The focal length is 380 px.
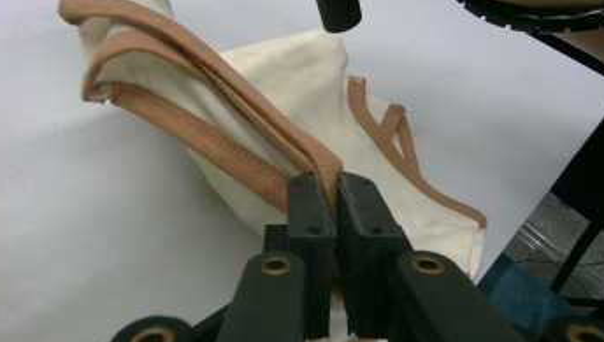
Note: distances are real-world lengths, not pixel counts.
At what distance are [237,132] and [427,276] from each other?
0.086 metres

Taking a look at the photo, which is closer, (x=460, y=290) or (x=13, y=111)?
(x=460, y=290)

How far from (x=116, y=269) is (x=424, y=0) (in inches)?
18.87

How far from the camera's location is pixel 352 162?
253 millimetres

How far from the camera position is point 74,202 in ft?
0.610

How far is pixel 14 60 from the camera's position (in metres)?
0.238

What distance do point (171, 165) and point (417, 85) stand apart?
234 mm

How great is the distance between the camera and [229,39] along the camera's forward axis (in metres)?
0.317

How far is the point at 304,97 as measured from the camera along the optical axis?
0.275 meters

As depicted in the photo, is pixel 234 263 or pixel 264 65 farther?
pixel 264 65

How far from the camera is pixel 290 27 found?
1.172 ft

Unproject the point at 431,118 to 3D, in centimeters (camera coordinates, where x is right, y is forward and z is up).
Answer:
(10.7, 31.8, 4.4)

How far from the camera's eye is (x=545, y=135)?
1.138 feet

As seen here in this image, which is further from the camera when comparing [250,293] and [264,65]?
[264,65]

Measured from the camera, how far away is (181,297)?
17.0 cm

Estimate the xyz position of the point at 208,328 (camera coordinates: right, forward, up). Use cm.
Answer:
(-1.6, 6.6, -2.8)

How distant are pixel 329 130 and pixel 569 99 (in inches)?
12.15
